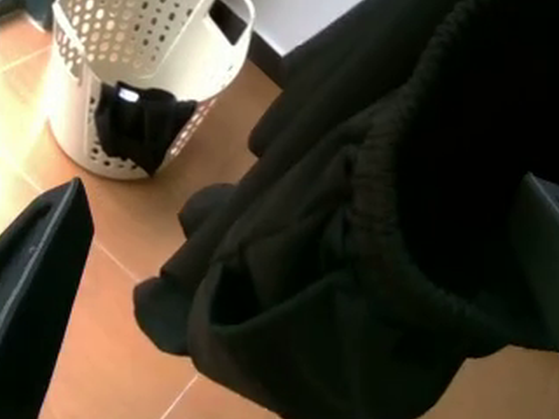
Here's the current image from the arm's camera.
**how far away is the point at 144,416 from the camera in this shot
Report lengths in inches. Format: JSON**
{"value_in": 43.2}

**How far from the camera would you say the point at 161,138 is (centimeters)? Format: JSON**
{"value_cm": 113.6}

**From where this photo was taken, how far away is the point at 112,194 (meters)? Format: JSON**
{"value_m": 1.343}

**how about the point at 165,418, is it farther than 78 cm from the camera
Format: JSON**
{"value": true}

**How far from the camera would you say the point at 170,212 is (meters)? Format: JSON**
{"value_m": 1.386}

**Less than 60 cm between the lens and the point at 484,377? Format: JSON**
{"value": false}

